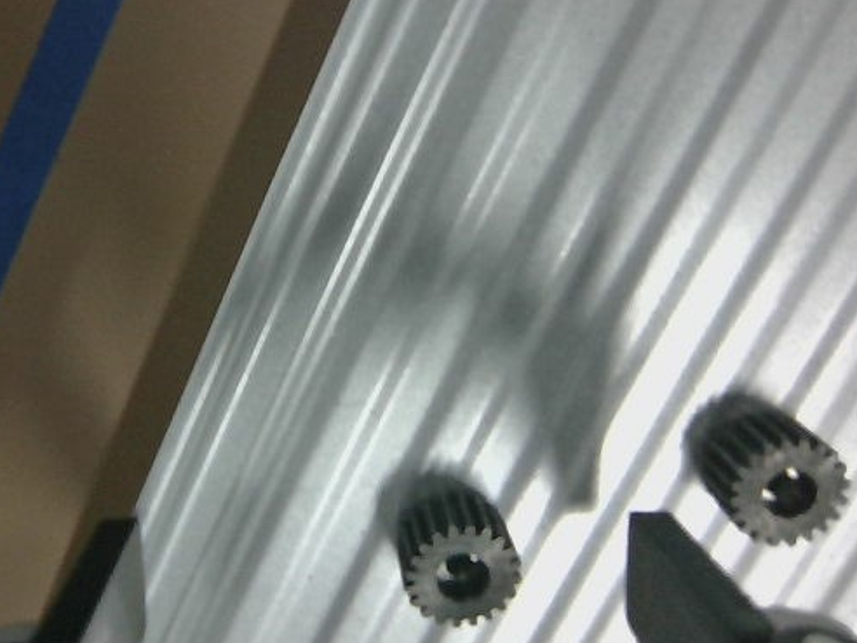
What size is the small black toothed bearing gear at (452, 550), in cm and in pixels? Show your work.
True span ≈ 2.4 cm
Edge pixels: (430, 496), (479, 615)
Apparent span = √((479 − 430)² + (615 − 496)²) = 129 px
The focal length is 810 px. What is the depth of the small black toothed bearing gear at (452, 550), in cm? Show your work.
Distance from the camera = focal length × true span ÷ apparent span = 810 × 2.4 ÷ 129 = 15.1 cm
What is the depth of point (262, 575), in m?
0.16
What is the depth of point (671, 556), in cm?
12.8
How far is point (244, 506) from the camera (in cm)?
16.0
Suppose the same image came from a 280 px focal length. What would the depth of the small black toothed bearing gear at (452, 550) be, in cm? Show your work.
Distance from the camera = focal length × true span ÷ apparent span = 280 × 2.4 ÷ 129 = 5.2 cm
